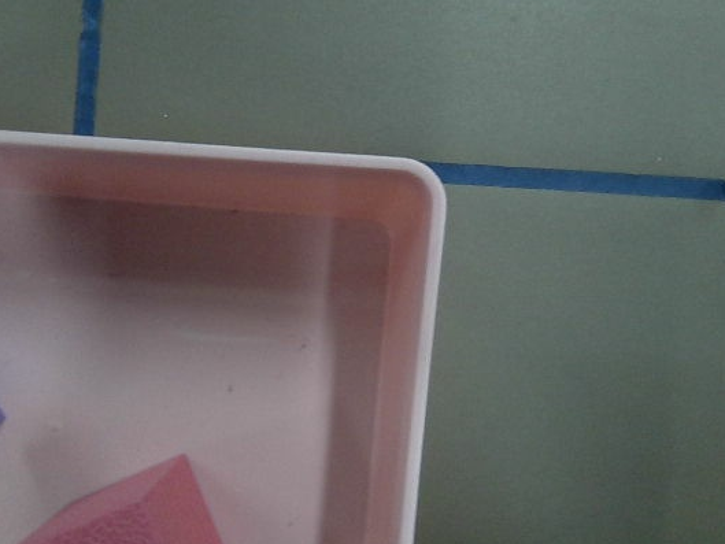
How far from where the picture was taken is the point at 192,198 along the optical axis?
10.99 inches

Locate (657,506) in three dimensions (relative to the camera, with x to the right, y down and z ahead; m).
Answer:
(0.139, 0.111, 0.305)

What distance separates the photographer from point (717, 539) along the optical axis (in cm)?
30.5

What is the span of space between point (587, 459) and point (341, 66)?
0.725 feet

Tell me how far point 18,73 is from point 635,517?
0.36 m

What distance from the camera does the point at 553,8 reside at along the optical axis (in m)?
0.30

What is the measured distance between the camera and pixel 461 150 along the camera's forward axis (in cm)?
30.4

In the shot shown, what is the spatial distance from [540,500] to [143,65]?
0.927 ft

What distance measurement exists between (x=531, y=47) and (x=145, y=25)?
18.6 cm

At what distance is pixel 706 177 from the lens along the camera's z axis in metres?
0.30

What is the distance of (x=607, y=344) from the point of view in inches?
11.98

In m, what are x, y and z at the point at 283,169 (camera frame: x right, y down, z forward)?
(-0.027, -0.034, 0.210)

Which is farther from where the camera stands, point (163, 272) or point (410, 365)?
point (163, 272)

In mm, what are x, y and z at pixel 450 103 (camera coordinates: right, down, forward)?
(42, -81, 304)

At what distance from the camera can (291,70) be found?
0.30m

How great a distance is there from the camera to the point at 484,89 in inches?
11.96

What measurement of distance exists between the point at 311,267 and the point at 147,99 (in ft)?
0.38

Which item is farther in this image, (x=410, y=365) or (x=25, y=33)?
(x=25, y=33)

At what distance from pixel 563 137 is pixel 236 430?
0.21 meters

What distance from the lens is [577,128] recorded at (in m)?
0.30

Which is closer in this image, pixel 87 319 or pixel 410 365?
pixel 410 365
